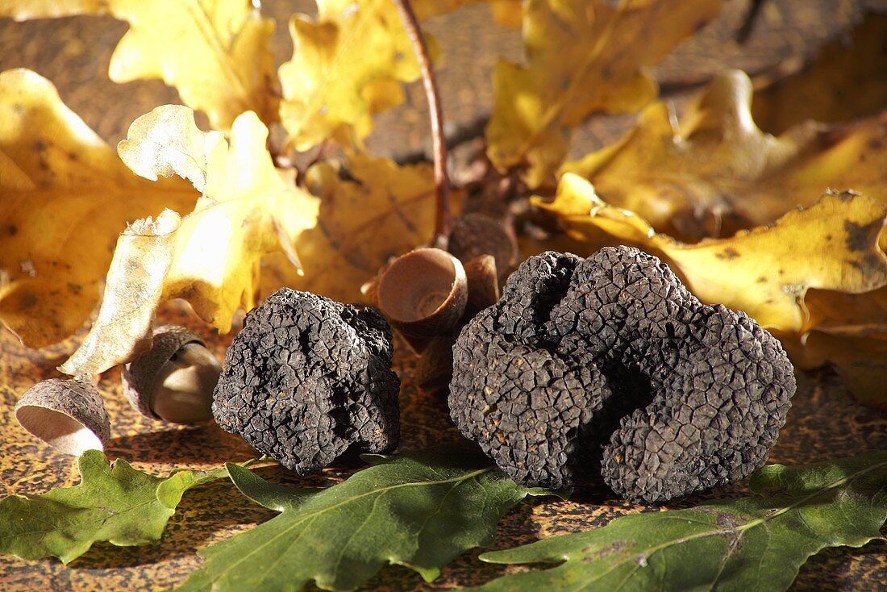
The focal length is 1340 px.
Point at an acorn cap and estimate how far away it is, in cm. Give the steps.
Position in the image: (423, 294)
Edge pixels: (406, 341), (439, 248)
Span in the image = sqrt((439 - 406)**2 + (341 - 248)**2) = 99 px
Physical span ~ 2.0 cm
Depth = focal length * physical span / span in the image = 1340 * 2.0 / 99 = 27.1 cm
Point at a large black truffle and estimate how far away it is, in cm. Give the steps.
Position in the image: (617, 380)
Edge pixels: (454, 353), (789, 404)
Span in the image = sqrt((789 - 454)**2 + (404 - 353)**2) = 339 px
Physical span ~ 6.1 cm
Depth = focal length * physical span / span in the image = 1340 * 6.1 / 339 = 24.1 cm
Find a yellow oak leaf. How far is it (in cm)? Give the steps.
Position in the image: (194, 238)
Edge pixels: (101, 371), (264, 126)
Span in the image = sqrt((264 - 101)**2 + (371 - 126)**2) = 294 px
Physical span ~ 5.7 cm
Depth = focal length * physical span / span in the image = 1340 * 5.7 / 294 = 26.0 cm
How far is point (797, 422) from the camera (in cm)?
27.7
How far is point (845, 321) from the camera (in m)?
0.292
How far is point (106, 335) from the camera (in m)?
0.250
